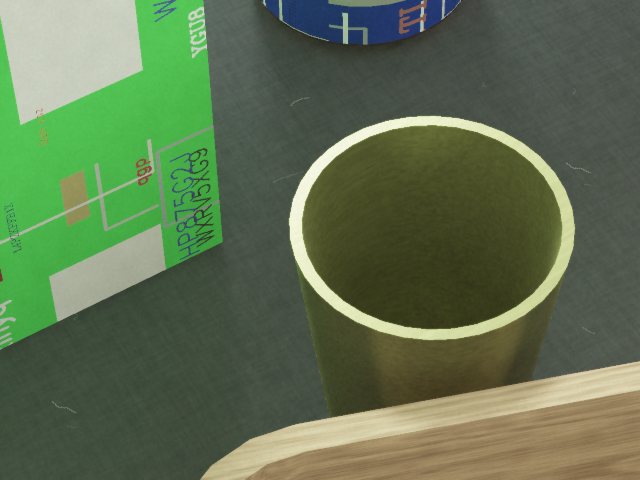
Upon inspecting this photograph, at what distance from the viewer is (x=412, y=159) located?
0.562 m

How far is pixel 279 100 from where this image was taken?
2.257ft

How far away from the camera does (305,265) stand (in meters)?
0.526

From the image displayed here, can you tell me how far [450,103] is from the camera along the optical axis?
0.686 metres

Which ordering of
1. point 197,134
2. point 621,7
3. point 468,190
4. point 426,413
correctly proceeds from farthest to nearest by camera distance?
point 621,7 > point 197,134 > point 468,190 > point 426,413

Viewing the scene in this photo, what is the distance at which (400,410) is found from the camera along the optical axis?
1.688 ft

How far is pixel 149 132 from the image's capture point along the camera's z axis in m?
0.597

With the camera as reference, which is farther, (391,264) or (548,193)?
(391,264)

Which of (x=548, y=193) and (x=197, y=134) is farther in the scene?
(x=197, y=134)

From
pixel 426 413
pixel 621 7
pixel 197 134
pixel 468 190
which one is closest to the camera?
pixel 426 413

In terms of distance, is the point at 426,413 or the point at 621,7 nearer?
the point at 426,413

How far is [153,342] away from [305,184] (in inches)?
4.29

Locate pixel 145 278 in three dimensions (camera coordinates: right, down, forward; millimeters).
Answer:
(-52, 11, 644)

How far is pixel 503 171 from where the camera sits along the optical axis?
555 mm

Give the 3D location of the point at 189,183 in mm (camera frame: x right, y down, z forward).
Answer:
(-37, -16, 623)

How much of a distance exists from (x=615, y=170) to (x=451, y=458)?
173mm

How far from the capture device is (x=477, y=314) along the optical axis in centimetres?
59.7

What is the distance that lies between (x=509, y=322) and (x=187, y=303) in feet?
0.493

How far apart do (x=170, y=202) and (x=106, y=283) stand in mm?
32

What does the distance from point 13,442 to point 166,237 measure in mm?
75

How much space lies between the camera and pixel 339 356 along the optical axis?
0.539 m

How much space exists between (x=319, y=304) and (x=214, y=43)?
19.8cm

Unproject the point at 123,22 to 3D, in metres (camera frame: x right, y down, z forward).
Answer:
(-0.051, -0.056, 0.560)
